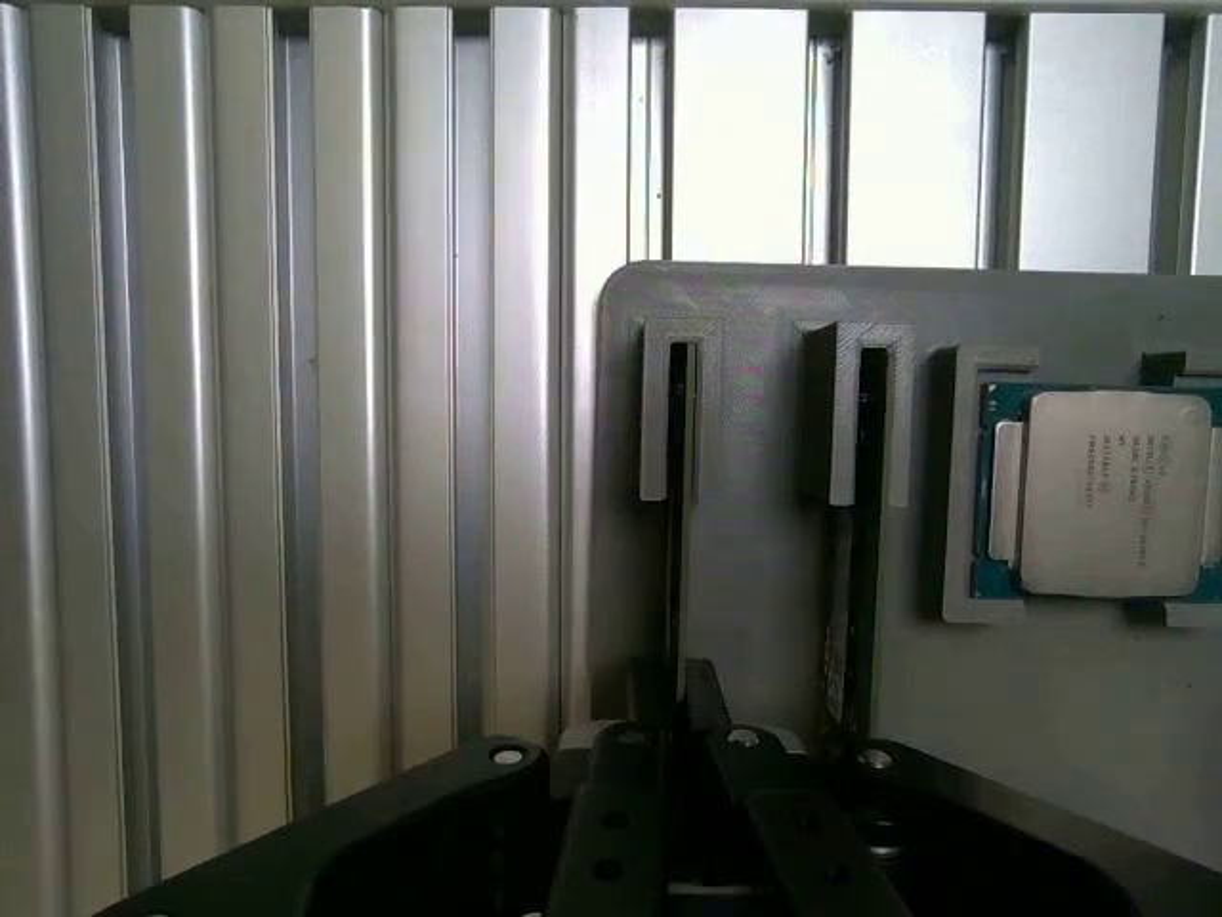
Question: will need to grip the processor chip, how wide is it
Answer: 3.7 centimetres

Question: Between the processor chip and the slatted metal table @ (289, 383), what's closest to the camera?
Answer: the processor chip

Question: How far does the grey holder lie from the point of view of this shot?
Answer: 16.5 centimetres

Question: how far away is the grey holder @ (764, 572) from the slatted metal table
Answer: 11.6 centimetres

